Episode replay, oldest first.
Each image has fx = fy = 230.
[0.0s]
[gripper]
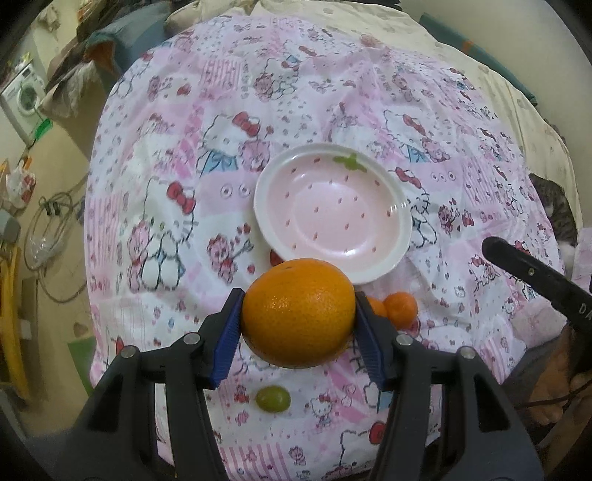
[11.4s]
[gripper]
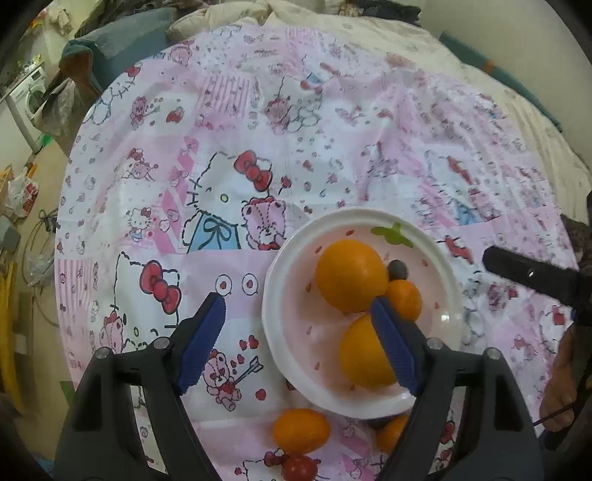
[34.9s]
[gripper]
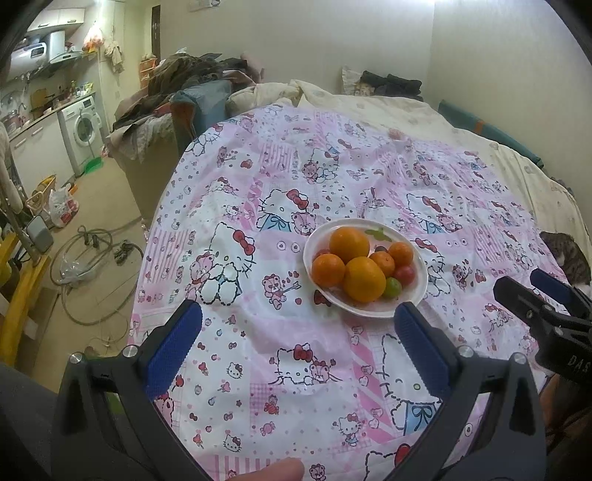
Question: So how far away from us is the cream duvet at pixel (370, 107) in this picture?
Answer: That's 111.5 centimetres.

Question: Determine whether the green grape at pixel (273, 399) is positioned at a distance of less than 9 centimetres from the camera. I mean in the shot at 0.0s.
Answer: no

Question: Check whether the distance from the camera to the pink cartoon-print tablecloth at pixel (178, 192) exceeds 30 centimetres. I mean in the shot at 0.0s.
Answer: no

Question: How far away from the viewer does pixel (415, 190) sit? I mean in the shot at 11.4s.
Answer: That's 26.4 centimetres.

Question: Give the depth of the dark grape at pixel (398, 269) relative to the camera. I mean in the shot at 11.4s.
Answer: Around 20.8 centimetres.

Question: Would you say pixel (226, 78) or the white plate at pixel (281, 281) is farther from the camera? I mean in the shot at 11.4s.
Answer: That's pixel (226, 78).

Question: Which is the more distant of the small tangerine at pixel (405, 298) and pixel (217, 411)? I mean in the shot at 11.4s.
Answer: I'd go with the small tangerine at pixel (405, 298).

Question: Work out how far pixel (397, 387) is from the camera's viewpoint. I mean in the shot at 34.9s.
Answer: Roughly 20.5 centimetres from the viewpoint.

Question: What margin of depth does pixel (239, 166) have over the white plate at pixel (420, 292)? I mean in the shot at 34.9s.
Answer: 20.0 centimetres behind.

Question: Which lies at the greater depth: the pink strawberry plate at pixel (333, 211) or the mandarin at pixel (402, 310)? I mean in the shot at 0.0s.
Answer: The pink strawberry plate sits farther back.

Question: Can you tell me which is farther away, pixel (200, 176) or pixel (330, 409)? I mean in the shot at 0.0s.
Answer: Pixel (200, 176) is deeper.

